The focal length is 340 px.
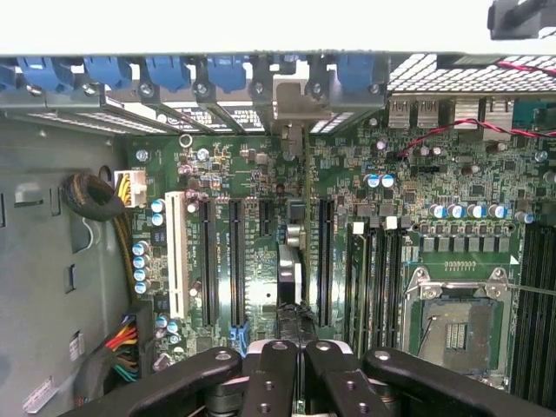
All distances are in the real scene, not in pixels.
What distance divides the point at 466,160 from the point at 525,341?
0.140 m

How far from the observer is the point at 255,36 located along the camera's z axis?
79 mm

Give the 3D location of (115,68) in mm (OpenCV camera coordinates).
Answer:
(-52, -47, 109)

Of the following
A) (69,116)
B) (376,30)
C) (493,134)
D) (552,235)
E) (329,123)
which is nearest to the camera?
(376,30)

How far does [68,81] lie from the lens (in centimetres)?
11.6

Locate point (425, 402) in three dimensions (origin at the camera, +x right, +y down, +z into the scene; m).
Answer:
(0.039, 0.051, 0.090)

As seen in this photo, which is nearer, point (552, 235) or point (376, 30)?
point (376, 30)

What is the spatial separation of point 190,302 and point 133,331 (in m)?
0.041

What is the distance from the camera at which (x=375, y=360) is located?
0.099 metres

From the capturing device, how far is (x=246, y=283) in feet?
0.793

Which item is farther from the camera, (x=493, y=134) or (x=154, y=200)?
(x=154, y=200)

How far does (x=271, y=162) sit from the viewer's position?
23.2cm

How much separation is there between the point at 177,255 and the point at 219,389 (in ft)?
0.477

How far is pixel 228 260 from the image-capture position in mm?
239

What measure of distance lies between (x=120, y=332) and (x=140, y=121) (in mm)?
132

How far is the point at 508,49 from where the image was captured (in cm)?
8.1

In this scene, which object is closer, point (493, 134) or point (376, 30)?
point (376, 30)

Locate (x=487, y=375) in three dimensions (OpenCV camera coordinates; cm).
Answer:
(15.4, 11.9, 24.7)

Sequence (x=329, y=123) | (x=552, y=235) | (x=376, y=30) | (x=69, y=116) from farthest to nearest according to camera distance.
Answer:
(x=552, y=235) > (x=329, y=123) > (x=69, y=116) > (x=376, y=30)

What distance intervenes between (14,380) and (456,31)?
0.667ft

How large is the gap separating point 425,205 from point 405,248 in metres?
0.032

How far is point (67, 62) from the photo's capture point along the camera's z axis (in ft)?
0.372

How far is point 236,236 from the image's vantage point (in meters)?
0.236
